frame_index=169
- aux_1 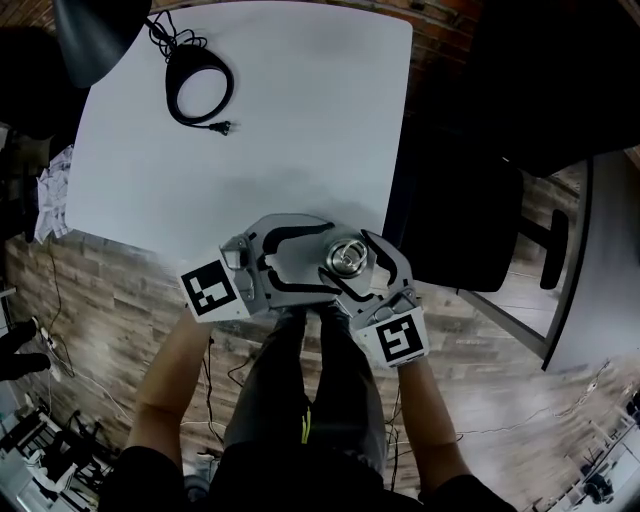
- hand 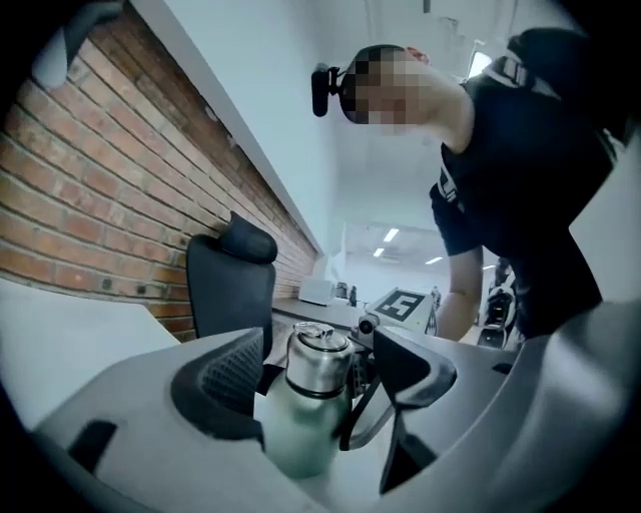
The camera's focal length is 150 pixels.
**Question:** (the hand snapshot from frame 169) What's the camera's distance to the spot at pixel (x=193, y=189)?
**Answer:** Approx. 15.2 inches

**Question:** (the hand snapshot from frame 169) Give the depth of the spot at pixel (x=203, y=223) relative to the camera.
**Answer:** Approx. 18.0 inches

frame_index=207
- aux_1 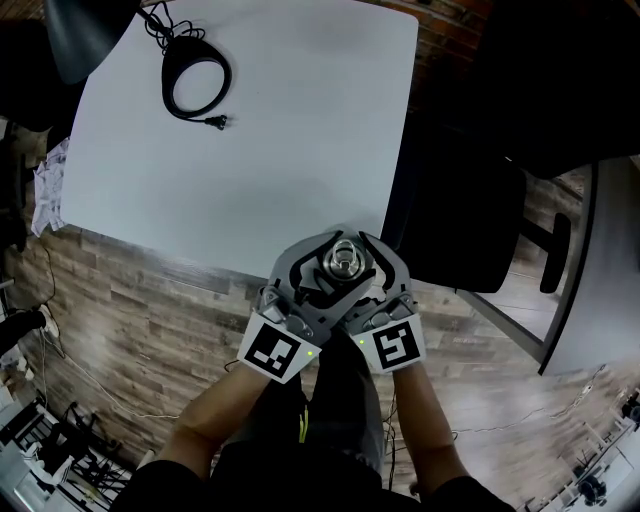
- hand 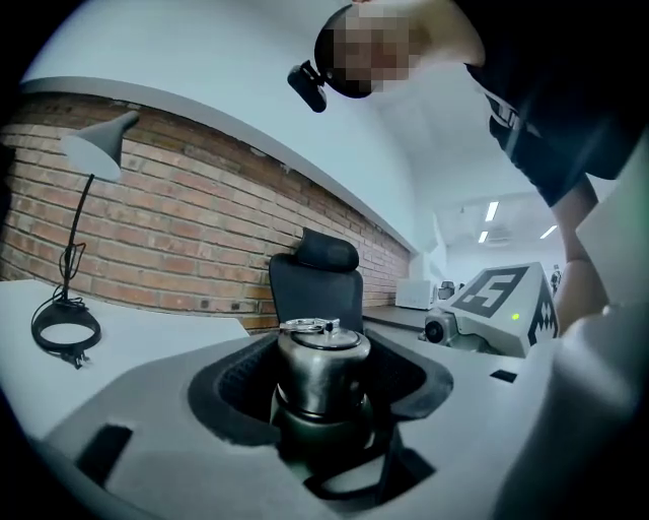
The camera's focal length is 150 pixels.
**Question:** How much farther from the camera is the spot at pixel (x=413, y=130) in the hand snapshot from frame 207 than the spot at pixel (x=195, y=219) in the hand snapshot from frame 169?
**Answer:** 49.9 inches

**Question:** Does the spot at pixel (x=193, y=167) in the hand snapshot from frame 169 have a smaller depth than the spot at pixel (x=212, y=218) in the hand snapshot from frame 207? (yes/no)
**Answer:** Yes

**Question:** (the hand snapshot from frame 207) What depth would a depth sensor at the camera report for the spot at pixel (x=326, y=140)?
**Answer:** Approx. 27.5 inches

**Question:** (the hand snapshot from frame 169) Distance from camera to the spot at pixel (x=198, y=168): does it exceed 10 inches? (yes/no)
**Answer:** Yes

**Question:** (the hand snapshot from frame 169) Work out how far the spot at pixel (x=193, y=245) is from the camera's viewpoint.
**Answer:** Approx. 15.5 inches

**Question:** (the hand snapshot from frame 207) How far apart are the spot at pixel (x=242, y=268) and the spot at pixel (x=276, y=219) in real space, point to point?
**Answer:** Approx. 9.9 inches

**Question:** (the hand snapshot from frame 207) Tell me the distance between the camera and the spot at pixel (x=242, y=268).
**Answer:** Approx. 20.7 inches

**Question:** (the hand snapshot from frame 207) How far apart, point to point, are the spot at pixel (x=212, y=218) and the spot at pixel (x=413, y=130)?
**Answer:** Approx. 107.3 inches

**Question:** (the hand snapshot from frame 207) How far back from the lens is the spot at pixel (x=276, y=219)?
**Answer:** Approx. 25.2 inches

